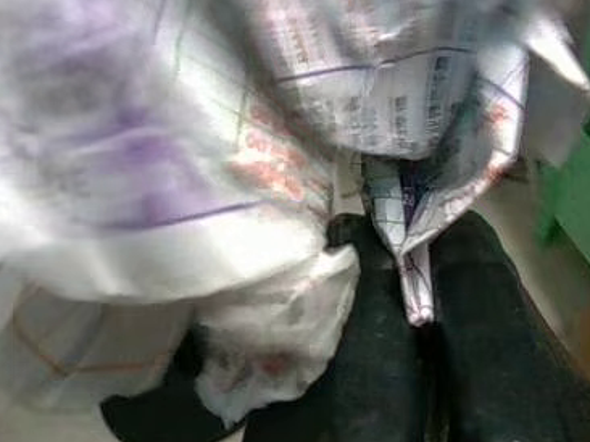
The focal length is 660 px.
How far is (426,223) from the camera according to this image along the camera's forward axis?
73mm

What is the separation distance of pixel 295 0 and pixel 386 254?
2.9 cm

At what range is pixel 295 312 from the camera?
64 mm

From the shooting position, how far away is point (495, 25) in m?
0.070

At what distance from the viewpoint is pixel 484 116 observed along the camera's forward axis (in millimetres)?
71

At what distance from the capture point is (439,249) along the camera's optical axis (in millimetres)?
75

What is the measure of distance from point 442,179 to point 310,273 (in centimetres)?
2.1

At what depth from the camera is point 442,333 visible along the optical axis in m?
0.066

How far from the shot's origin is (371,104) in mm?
72

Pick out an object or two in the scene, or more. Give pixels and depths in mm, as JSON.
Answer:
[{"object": "paper", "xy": [237, 57], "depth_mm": 71}]

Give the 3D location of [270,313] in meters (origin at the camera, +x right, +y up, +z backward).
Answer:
(-0.002, -0.009, -0.063)

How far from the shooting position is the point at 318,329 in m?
0.063

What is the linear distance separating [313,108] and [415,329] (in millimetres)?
26

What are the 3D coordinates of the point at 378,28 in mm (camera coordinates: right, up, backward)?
(9, 21, -71)
